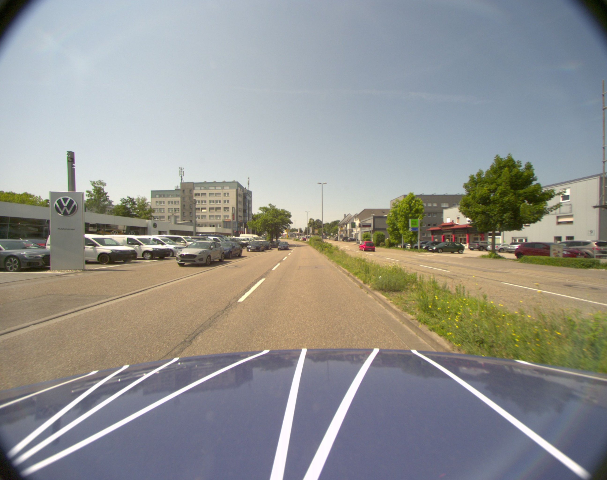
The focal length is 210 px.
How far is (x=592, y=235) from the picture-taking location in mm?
25116

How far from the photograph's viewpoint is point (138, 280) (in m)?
8.92

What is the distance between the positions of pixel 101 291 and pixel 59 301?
1.17 metres

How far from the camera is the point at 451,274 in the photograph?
10655mm

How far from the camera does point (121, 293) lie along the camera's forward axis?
22.7 ft

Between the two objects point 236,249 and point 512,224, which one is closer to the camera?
point 512,224

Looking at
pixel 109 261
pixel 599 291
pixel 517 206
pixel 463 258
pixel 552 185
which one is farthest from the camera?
pixel 552 185

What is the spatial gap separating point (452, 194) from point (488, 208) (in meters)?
53.8

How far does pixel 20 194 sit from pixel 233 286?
81472 mm

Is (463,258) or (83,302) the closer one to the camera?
(83,302)

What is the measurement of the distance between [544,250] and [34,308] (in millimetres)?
26820

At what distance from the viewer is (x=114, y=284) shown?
26.8ft

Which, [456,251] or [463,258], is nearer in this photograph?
[463,258]

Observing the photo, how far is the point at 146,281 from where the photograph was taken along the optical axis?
28.7 feet

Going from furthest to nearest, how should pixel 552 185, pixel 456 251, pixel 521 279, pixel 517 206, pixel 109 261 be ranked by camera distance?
pixel 552 185, pixel 456 251, pixel 517 206, pixel 109 261, pixel 521 279

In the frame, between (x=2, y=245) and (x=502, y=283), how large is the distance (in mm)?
22209

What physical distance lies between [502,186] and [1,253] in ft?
94.3

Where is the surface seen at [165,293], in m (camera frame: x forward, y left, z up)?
(7.06, 4.59, -1.69)

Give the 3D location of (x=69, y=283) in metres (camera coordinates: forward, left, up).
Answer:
(8.12, 8.94, -1.55)

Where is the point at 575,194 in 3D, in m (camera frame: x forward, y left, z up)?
(26.63, -33.77, 6.00)

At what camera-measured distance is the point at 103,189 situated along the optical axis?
64.0 meters

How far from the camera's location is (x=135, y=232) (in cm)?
3179

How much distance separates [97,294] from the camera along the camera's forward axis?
6727 mm
